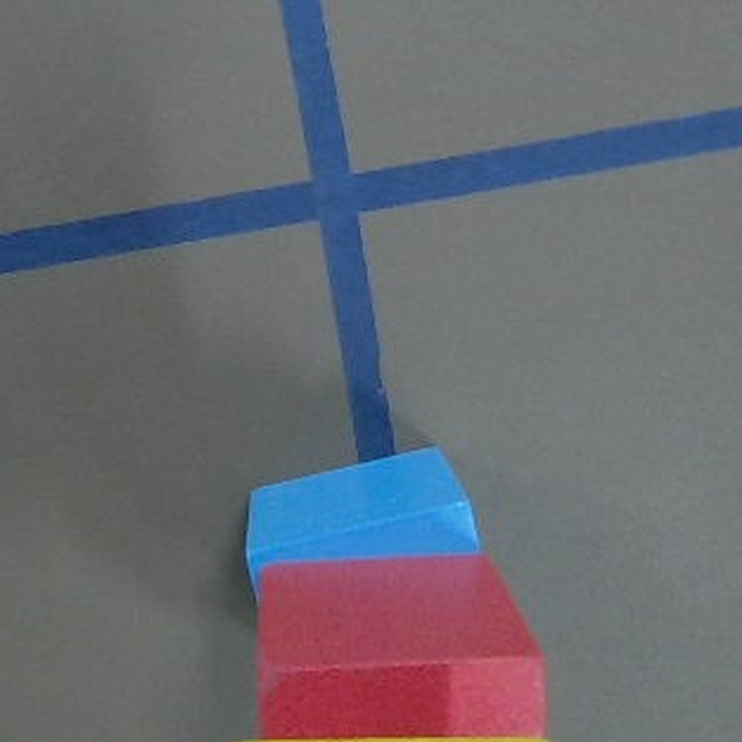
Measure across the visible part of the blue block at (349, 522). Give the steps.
True span: about 5.0 cm
Edges: (246, 547), (468, 495)
Span in the image = sqrt((468 - 246)^2 + (547 - 495)^2) = 228 px
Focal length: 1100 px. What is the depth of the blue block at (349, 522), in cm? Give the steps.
Distance from the camera = focal length * true span / span in the image = 1100 * 5.0 / 228 = 24.1 cm
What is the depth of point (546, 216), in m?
0.279
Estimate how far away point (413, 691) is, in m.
0.192
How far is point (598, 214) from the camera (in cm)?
28.0
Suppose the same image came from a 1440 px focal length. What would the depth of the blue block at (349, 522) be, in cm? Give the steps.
Distance from the camera = focal length * true span / span in the image = 1440 * 5.0 / 228 = 31.6 cm
